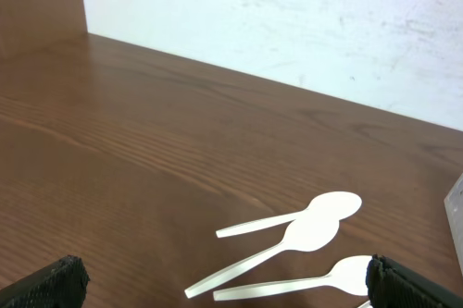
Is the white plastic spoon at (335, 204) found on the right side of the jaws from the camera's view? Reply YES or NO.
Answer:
YES.
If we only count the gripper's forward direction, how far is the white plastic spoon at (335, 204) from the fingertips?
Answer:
About 211 millimeters.
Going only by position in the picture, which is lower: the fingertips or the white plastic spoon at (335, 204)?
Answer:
The fingertips.
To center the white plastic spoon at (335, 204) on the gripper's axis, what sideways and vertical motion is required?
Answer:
Right 126 millimeters; down 113 millimeters.
